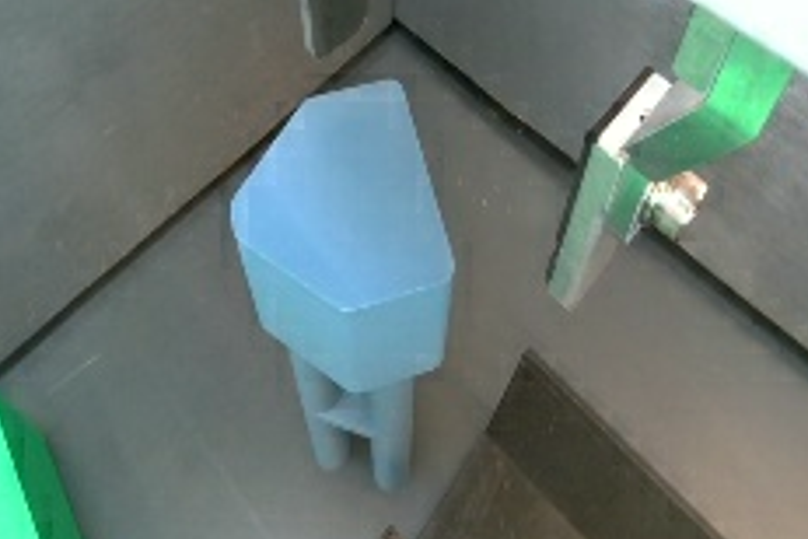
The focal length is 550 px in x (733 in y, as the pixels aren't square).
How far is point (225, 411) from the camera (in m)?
0.290
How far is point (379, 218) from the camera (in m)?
0.160
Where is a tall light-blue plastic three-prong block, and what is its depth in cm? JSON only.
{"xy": [341, 229], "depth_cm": 15.8}
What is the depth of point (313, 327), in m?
0.162
